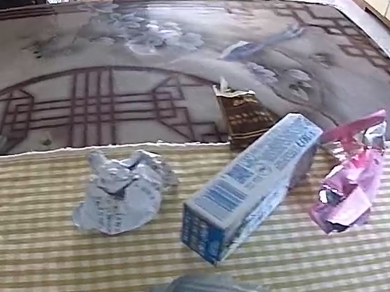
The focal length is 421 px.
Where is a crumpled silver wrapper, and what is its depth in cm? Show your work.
Location: (119, 189)
Edge pixels: (115, 234), (136, 151)
Apparent span = √((136 − 115)² + (234 − 151)²) = 86 px
Actual span ≈ 6.6 cm
Depth = focal length × actual span / apparent span = 421 × 6.6 / 86 = 32.3 cm
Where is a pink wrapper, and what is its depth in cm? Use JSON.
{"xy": [347, 176], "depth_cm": 31.6}
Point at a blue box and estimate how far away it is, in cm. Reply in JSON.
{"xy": [249, 186], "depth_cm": 30.1}
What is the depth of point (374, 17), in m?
2.75
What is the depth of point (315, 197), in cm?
36.8
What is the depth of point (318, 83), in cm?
50.5
